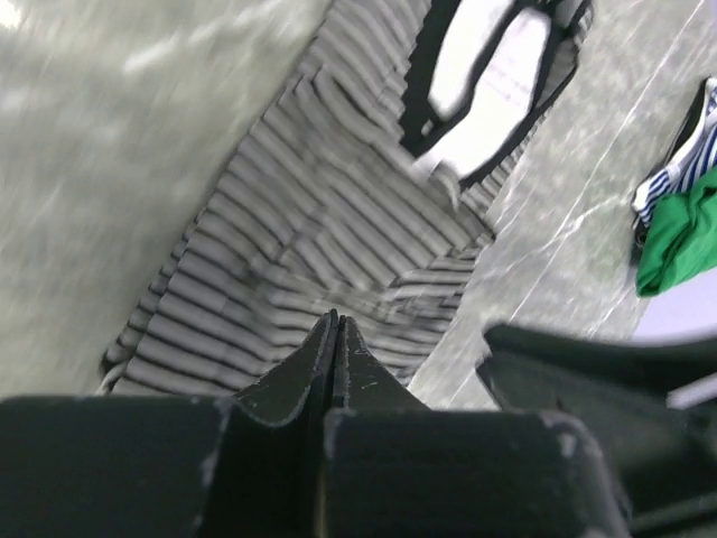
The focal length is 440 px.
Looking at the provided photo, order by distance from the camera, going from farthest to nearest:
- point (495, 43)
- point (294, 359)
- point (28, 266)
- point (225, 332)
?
point (495, 43), point (225, 332), point (28, 266), point (294, 359)

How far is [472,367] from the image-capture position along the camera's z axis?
0.420m

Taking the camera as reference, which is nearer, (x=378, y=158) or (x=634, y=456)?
(x=634, y=456)

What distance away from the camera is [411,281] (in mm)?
284

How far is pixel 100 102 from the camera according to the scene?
170 millimetres

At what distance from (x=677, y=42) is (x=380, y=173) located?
41.4 cm

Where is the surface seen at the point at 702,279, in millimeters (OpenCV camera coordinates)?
(546, 12, 684)

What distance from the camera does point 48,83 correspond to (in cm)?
15.8

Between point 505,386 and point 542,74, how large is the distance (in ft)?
0.778

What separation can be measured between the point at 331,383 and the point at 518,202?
0.326 metres

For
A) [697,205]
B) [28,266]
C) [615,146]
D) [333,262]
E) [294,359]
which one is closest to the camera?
[294,359]

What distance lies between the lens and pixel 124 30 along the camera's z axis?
16.6 cm

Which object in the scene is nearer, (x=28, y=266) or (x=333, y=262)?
(x=28, y=266)

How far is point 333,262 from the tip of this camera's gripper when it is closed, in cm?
9.9

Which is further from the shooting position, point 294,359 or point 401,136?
point 401,136

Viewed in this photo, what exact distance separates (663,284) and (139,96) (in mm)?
613

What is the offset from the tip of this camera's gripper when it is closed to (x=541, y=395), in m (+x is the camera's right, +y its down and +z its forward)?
(0.084, 0.034, 0.035)

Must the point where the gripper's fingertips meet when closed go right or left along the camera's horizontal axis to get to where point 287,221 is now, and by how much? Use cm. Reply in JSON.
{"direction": "left", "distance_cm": 3.0}

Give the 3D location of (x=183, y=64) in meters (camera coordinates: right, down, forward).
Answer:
(-0.073, -0.087, 0.182)

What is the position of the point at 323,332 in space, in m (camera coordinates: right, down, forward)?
(-0.009, 0.017, 0.123)

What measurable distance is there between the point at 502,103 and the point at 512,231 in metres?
0.119

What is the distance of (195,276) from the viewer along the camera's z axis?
0.213m

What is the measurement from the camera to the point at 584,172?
42.4cm

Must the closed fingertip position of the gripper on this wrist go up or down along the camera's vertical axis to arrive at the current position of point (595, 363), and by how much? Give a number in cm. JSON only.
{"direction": "down", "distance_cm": 2.7}

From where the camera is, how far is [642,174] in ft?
1.684

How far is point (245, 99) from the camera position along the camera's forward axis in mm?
203

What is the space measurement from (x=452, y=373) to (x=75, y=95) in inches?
13.63
